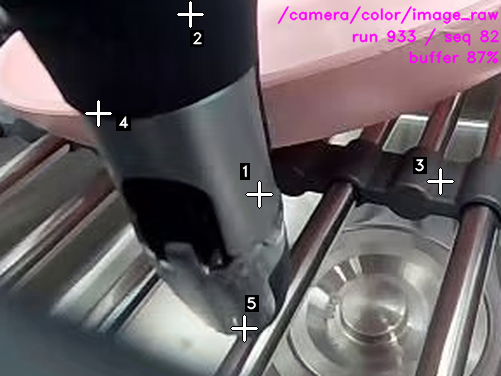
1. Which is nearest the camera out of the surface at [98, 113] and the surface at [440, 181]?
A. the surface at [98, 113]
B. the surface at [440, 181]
A. the surface at [98, 113]
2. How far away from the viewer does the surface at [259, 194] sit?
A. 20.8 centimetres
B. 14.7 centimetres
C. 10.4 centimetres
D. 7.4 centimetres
D. 7.4 centimetres
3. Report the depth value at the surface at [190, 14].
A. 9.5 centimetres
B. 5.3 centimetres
B. 5.3 centimetres
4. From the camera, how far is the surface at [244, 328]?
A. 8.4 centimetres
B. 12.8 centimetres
A. 8.4 centimetres
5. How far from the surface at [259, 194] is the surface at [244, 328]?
2.3 centimetres
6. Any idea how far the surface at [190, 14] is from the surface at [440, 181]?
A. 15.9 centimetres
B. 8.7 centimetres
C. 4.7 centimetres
B. 8.7 centimetres
